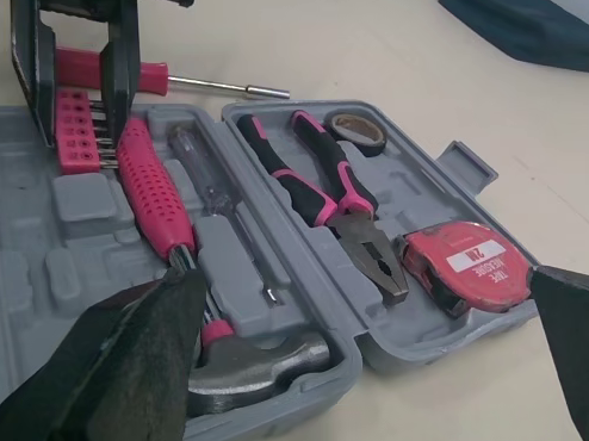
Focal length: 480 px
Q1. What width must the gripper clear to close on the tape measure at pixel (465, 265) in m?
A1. 0.063

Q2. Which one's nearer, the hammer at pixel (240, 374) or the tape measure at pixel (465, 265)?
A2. hammer

